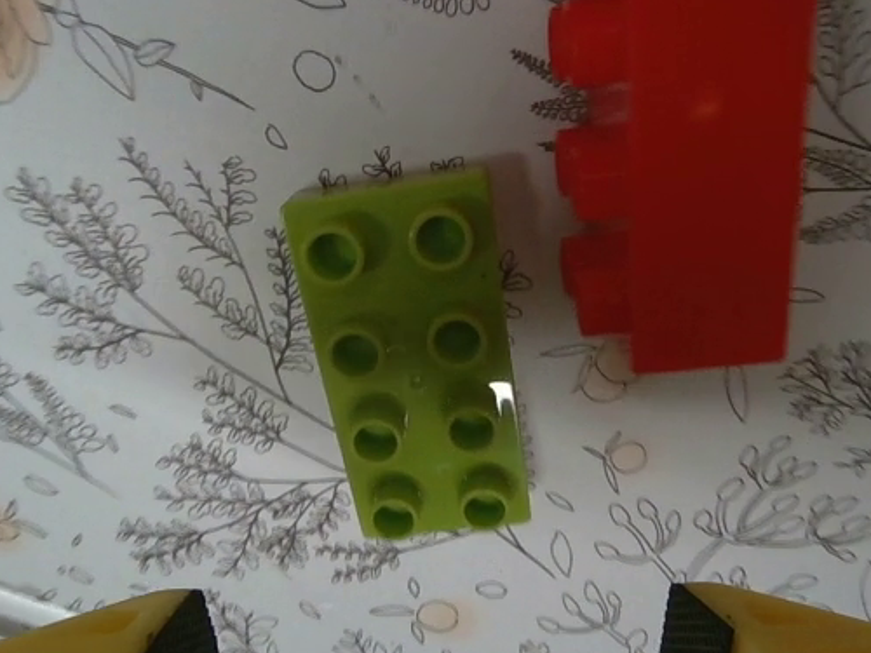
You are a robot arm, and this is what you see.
For a straight-on approach to the light-green brick, shift the end effector 0.004 meters left and 0.025 meters up.
Measured from the camera, the light-green brick is 0.109 meters away.
